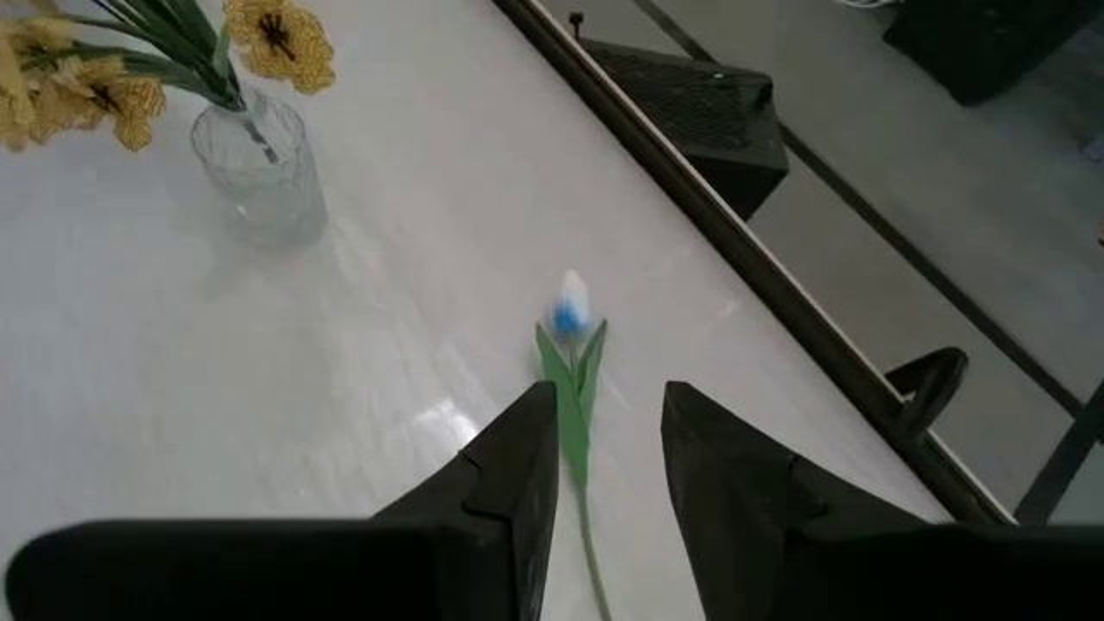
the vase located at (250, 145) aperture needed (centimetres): 6
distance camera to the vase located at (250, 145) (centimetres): 32
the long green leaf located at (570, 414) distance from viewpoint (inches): 15
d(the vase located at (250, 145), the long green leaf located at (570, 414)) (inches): 10
